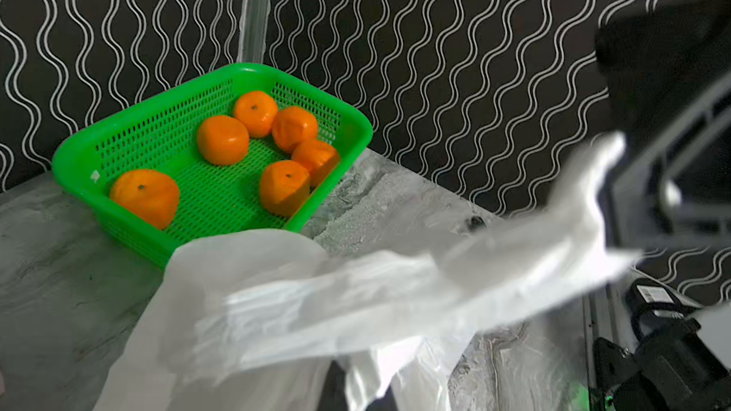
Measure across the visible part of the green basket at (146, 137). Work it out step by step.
Physical size ≈ 38.8 cm
Edge pixels: (97, 218), (354, 108)
Apparent size = √((354 − 97)² + (218 − 108)²) = 280 px
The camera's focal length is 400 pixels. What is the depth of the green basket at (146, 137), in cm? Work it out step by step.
Distance = focal length × physical size ÷ apparent size = 400 × 38.8 ÷ 280 = 55.4 cm
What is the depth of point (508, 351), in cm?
50.3
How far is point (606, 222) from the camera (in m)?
0.08
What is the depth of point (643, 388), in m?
0.41
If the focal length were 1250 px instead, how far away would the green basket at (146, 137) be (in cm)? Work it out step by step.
Distance = focal length × physical size ÷ apparent size = 1250 × 38.8 ÷ 280 = 173.2 cm
